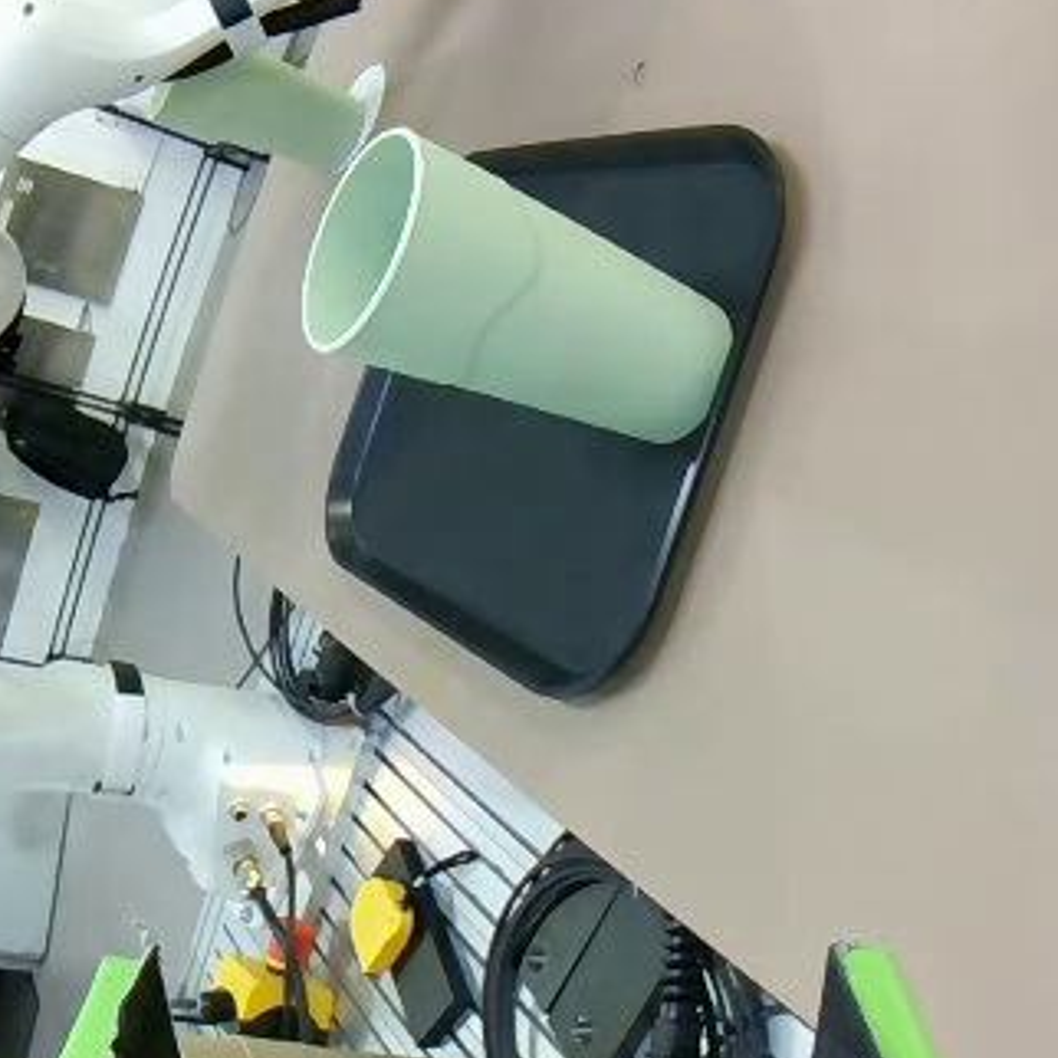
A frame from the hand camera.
**Against the black tray located at (520, 527), is the cup down or up in the picture?**
up

**Is the cup too wide to be grasped by fingers that can open only to 50 mm? (Y/N)**
Y

**The black tray located at (520, 527) is the target. Does the cup need to go farther from the camera or closer to it to reach it? Answer with one word.**
farther

